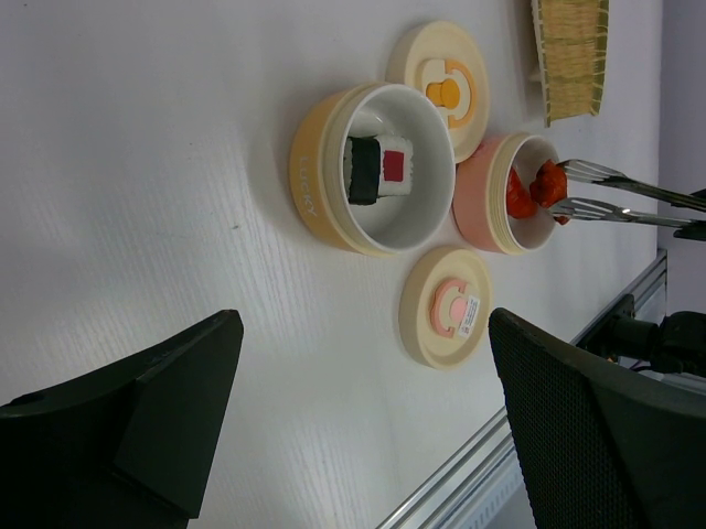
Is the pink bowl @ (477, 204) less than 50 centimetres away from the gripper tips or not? yes
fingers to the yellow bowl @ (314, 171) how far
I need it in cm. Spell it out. fourteen centimetres
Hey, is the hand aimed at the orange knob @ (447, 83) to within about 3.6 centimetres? no
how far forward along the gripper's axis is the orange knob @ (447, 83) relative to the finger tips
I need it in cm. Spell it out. twenty-six centimetres
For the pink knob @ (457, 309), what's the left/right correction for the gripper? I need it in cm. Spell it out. right: nine centimetres
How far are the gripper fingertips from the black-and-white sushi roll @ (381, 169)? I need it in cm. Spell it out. seventeen centimetres
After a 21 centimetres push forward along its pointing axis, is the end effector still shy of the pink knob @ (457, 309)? no
